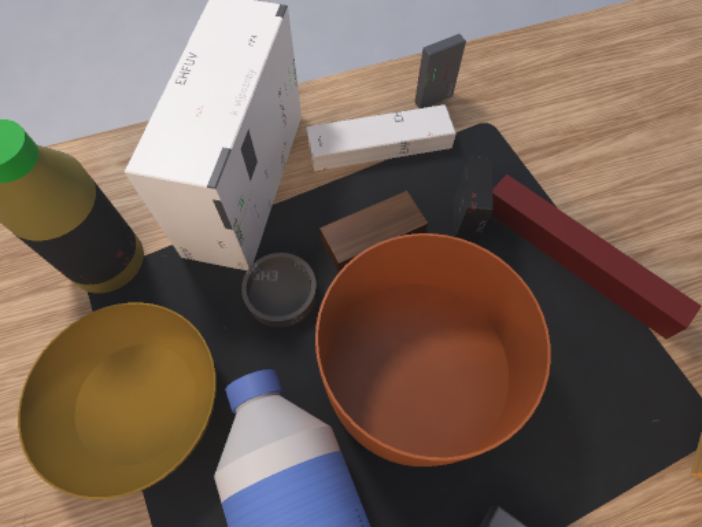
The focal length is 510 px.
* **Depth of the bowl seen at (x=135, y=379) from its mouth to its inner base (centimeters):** 2.7
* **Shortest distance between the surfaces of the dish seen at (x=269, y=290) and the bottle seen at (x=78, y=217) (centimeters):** 7.9
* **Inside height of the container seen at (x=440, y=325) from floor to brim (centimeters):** 6.7
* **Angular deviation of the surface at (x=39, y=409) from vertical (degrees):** 30
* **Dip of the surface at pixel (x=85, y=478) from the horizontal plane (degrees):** 50
